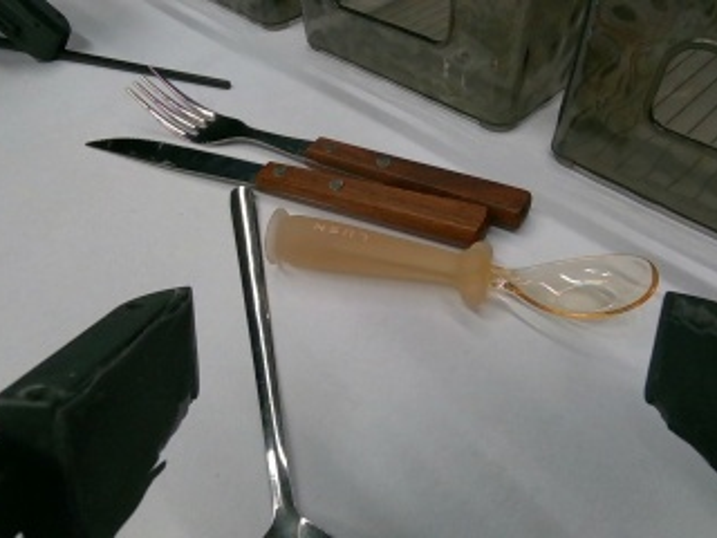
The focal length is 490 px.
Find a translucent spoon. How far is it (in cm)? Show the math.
Location: (594, 285)
Endpoints: (268, 244), (650, 294)
Span in the image = sqrt((650 - 268)**2 + (294 - 244)**2) = 385 px
Physical span ~ 13.2 cm
Depth = focal length * physical span / span in the image = 490 * 13.2 / 385 = 16.8 cm
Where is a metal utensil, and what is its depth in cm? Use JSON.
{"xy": [245, 234], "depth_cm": 19.4}
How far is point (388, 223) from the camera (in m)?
0.185
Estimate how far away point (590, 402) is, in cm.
13.9
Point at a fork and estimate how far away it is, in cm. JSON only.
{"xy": [202, 126], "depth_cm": 24.3}
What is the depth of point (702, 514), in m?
0.119
